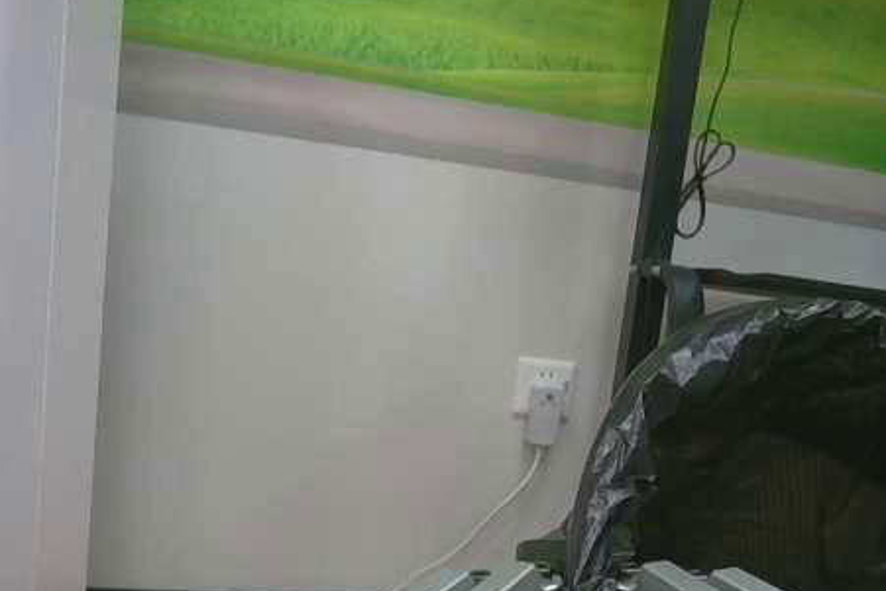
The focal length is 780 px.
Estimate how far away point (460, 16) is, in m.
1.031
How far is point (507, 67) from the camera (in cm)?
105.5
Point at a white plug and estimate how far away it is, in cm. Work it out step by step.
Position in the image: (545, 409)
Edges: (540, 446), (550, 380)
Span in the image = sqrt((550 - 540)**2 + (446 - 380)**2) = 67 px
Physical span ~ 9.6 cm
Distance = focal length * physical span / span in the image = 780 * 9.6 / 67 = 111.8 cm
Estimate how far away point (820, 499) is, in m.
0.289
